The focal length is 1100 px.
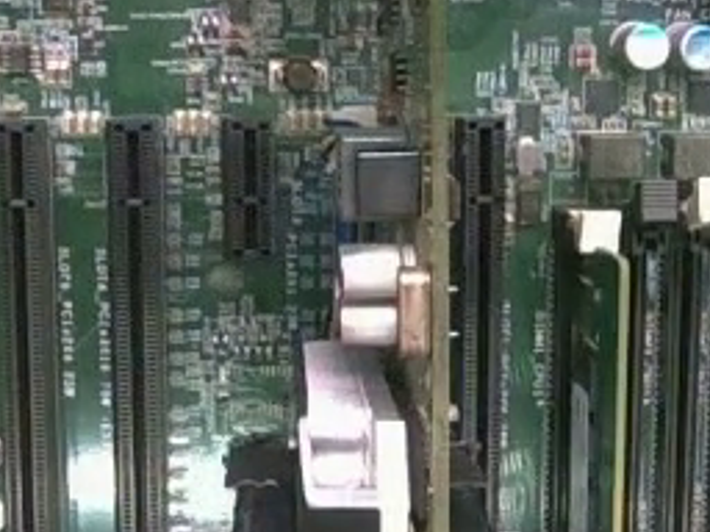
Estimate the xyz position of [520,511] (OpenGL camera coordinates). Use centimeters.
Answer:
(3.1, -4.6, -21.5)

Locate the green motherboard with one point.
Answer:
(178, 20)

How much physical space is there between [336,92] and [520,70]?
0.034m

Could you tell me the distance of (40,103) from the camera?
0.194 m

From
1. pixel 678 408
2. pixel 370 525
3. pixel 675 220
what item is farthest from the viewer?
pixel 678 408

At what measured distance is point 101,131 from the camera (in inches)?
7.71

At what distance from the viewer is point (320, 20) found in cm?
19.5

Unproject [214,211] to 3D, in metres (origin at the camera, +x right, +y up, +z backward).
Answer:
(-0.026, 0.010, -0.201)

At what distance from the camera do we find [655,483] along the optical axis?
0.707 ft

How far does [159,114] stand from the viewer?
19.6cm

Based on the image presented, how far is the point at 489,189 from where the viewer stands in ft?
0.645

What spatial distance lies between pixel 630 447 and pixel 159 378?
0.293ft

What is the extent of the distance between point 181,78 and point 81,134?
2.1cm

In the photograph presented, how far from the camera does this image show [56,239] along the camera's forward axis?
199 mm

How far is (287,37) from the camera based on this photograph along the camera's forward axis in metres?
0.195

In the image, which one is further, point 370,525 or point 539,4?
point 539,4

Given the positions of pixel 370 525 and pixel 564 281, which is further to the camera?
pixel 564 281

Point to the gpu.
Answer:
(434, 358)
